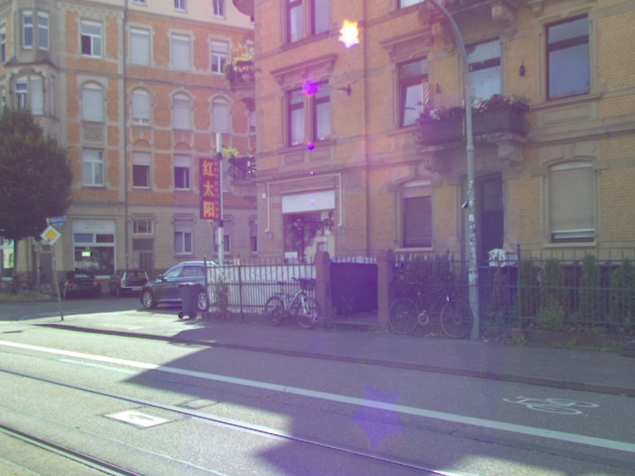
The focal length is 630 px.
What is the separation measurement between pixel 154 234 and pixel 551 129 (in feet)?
91.1

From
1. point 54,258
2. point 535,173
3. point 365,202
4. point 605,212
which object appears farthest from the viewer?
point 54,258

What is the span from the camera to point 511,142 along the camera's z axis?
1630cm

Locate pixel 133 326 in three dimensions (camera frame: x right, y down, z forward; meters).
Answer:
(-4.58, 2.13, 15.51)

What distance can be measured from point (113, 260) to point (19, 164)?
31.6 feet

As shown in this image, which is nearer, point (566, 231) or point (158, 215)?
point (566, 231)

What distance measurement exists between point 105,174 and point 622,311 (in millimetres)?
32939

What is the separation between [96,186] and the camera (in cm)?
3754

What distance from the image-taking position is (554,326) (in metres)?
10.4

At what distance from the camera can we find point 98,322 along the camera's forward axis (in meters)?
16.6

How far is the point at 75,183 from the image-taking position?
3672cm

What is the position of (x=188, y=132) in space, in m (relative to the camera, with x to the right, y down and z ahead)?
(-8.20, -6.53, 40.17)

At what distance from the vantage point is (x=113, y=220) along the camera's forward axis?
124 ft

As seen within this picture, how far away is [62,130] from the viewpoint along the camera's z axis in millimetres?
36539

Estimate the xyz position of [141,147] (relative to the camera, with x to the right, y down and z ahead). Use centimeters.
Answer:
(-1085, -538, 3882)

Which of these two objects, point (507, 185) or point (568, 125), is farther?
point (507, 185)

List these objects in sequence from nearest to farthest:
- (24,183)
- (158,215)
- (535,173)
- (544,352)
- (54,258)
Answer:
(544,352) < (535,173) < (24,183) < (54,258) < (158,215)

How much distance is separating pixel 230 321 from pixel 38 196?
729 inches

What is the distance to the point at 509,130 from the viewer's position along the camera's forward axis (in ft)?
56.5

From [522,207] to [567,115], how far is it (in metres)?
2.52

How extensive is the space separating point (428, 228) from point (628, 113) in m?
6.17

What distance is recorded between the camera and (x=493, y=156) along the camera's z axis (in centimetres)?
1759

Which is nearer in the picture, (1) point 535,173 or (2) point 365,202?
(1) point 535,173
